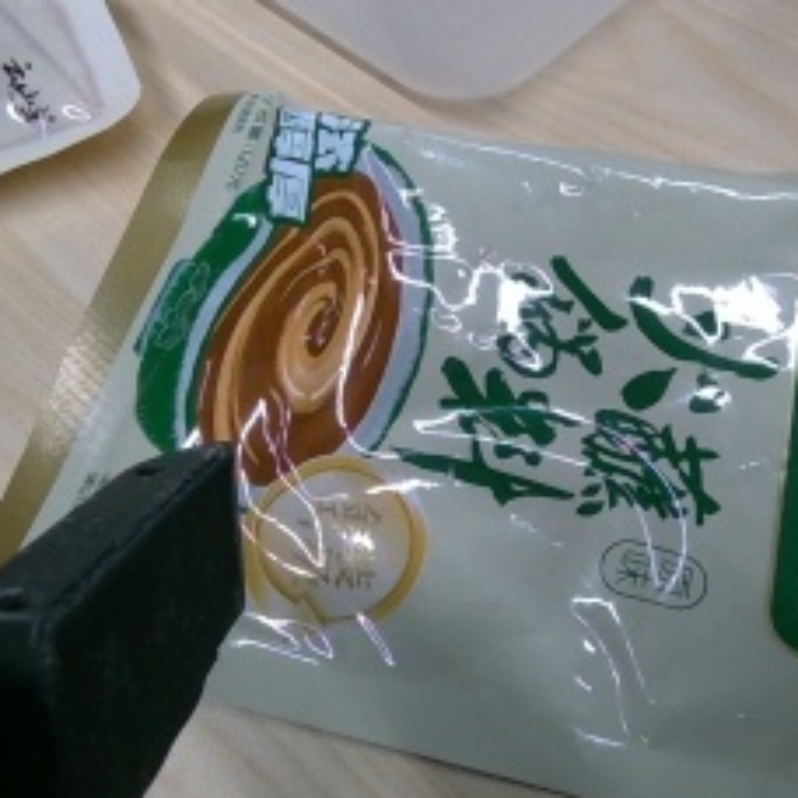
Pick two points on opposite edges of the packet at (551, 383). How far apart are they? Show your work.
Actual size ≈ 10.7 cm
Opposite edges: (508, 774), (577, 151)
Size in pixels = √((577 − 508)² + (774 − 151)²) = 627 px
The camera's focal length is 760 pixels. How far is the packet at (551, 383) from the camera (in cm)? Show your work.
Distance from the camera = focal length × actual size ÷ size in pixels = 760 × 10.7 ÷ 627 = 13.0 cm
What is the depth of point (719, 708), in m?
0.114
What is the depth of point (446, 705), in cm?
11.7
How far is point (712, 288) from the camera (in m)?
0.139
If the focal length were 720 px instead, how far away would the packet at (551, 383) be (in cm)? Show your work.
Distance from the camera = focal length × actual size ÷ size in pixels = 720 × 10.7 ÷ 627 = 12.3 cm
